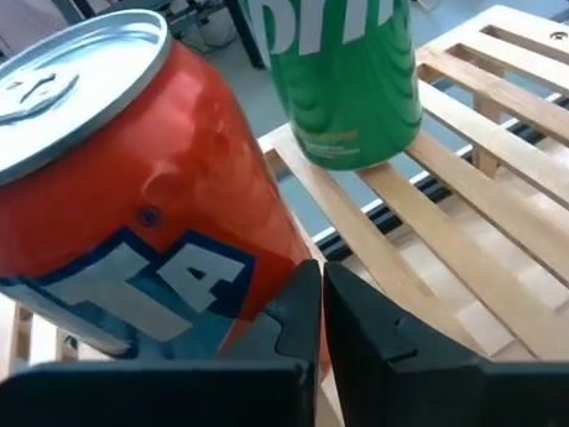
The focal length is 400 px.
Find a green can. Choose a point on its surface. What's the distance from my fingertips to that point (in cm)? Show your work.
Where the fingertips would meet: at (321, 278), depth ~ 11.0 cm
Green can: at (332, 32), depth ~ 14.5 cm
Ahead = object depth - fingertip depth = 14.5 - 11.0 = 3.5 cm
Right of the fingertips ~ 0.7 cm
Down from the fingertips ~ -8.2 cm
Distance = sqrt(ahead**2 + right**2 + down**2) = sqrt(3.5**2 + 0.7**2 + (-8.2)**2) = 8.9 cm
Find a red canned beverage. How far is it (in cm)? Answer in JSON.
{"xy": [87, 166], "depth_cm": 7.4}
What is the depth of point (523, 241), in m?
0.154
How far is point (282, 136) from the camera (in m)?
0.247
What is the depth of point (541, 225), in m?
0.155
